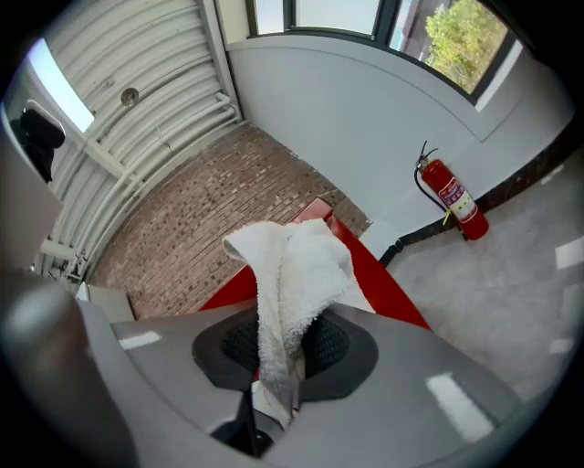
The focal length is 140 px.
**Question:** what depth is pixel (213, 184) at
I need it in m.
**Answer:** 1.398m

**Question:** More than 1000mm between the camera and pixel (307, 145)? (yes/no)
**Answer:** yes

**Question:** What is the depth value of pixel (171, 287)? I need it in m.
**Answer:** 1.056m

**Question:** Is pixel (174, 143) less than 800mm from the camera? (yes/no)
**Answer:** no

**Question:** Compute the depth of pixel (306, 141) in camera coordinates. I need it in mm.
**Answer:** 1220mm

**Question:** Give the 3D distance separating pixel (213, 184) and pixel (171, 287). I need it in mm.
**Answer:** 1175mm

